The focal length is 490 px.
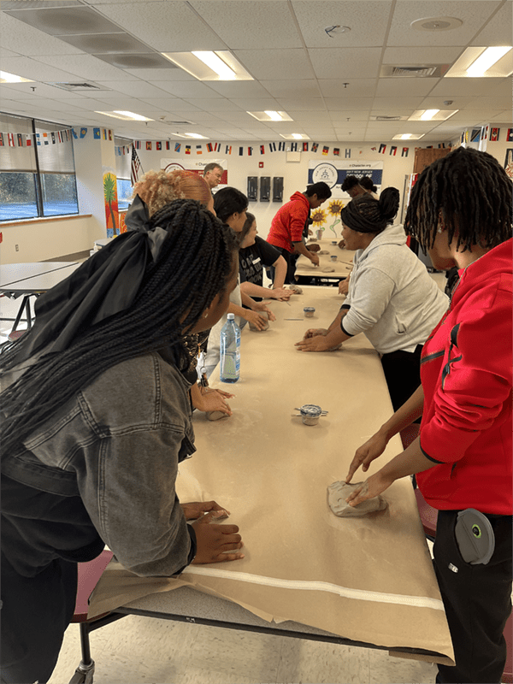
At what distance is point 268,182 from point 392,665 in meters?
12.5

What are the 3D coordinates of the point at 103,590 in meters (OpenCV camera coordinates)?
(-0.29, 0.47, 0.93)

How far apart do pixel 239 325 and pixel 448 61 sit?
11.6 feet

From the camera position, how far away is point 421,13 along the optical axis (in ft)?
10.7

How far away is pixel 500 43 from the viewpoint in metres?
3.91

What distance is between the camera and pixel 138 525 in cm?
73

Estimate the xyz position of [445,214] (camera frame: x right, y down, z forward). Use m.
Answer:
(0.41, -0.28, 1.07)

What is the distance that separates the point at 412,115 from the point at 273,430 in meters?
7.72

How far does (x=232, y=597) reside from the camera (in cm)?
89

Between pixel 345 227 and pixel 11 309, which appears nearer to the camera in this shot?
pixel 345 227

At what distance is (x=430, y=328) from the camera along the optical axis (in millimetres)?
2164

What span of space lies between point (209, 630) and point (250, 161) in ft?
41.3

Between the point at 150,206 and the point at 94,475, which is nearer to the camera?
the point at 94,475

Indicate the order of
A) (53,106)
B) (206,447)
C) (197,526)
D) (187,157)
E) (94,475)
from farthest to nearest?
(187,157)
(53,106)
(206,447)
(197,526)
(94,475)

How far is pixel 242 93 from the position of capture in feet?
19.8

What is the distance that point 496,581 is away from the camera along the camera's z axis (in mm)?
1017

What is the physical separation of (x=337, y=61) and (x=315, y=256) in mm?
1781

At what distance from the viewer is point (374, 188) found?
244 inches

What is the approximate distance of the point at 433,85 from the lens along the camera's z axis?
546 cm

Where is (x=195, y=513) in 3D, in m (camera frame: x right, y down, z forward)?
(-0.13, 0.37, 1.07)

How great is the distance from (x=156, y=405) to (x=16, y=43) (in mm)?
4729

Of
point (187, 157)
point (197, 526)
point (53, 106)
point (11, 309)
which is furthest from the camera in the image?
point (187, 157)

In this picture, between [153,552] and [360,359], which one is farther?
[360,359]
